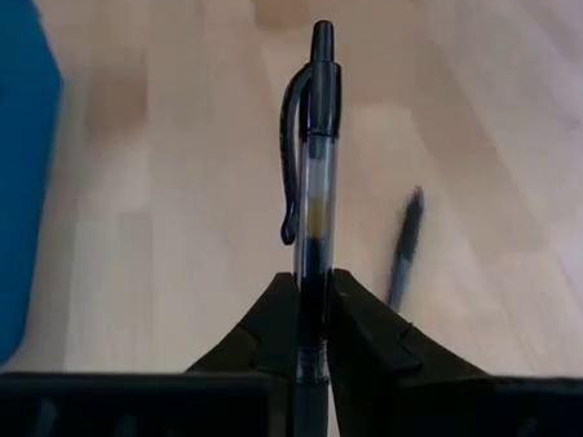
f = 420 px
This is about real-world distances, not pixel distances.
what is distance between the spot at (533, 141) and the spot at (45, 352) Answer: approx. 33.0 cm
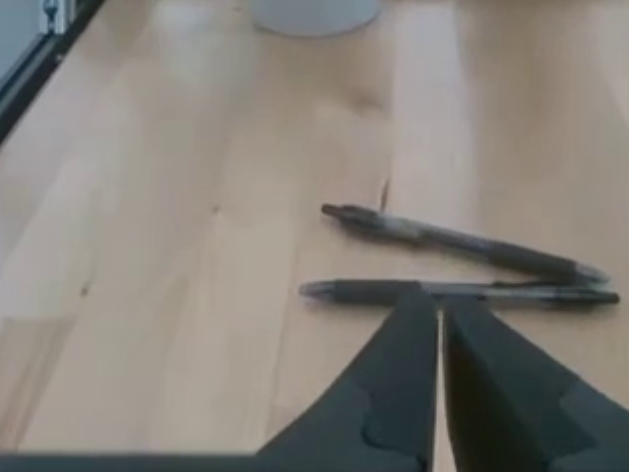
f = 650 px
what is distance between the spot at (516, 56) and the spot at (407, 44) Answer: approx. 7.8 cm
